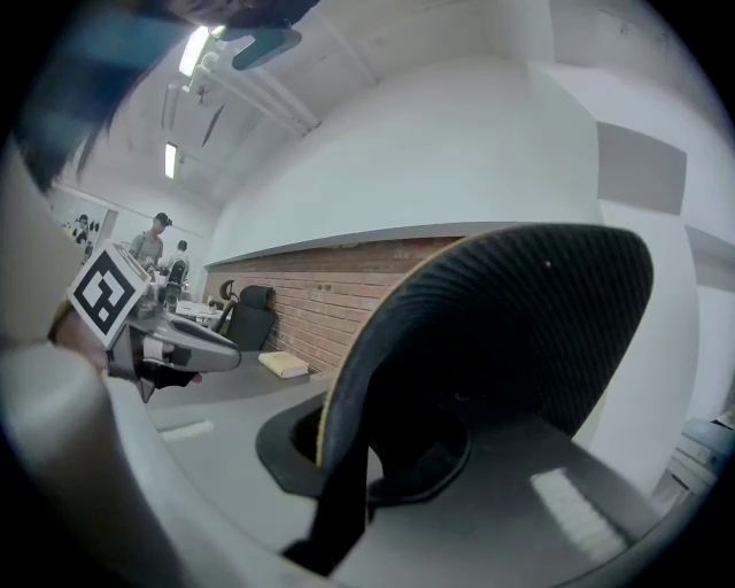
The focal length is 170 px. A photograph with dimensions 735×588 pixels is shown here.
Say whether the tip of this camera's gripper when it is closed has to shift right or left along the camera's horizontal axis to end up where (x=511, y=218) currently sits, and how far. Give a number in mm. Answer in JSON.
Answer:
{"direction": "right", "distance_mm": 417}

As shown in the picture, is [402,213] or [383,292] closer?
[402,213]

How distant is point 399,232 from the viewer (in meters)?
0.637

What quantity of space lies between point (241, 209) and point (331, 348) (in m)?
2.445

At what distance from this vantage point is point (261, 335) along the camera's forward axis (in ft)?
3.348

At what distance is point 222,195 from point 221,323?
3895 millimetres

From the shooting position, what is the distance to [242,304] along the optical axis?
1204mm

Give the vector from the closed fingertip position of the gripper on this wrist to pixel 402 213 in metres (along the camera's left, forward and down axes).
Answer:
(-0.122, 0.492, -0.335)

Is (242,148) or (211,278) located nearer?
(242,148)

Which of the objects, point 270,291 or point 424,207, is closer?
point 424,207

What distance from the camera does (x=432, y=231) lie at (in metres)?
0.576

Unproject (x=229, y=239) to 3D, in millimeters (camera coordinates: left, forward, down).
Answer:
(2019, 2010, -718)

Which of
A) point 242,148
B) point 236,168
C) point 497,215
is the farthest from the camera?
point 236,168

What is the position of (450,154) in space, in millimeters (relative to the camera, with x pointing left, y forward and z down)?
(-307, 533, -523)

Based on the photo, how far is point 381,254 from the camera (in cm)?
78.2

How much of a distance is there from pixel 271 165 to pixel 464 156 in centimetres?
227.9

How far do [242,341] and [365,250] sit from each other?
1.067 metres

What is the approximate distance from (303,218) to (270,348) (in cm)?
93.1

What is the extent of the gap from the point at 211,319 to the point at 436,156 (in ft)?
7.882

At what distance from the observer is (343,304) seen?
0.840 metres

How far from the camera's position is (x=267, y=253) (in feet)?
4.135

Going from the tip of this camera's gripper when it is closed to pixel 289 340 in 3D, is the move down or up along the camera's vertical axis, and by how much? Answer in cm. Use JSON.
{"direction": "down", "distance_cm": 26.8}

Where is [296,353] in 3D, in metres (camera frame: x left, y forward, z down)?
(0.445, 0.960, 0.381)

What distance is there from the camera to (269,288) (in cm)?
116.1

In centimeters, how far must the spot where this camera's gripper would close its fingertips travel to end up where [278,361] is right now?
83.2

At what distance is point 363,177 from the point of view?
75.1 centimetres

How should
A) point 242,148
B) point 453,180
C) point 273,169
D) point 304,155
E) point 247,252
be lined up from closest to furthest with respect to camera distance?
1. point 453,180
2. point 304,155
3. point 247,252
4. point 273,169
5. point 242,148
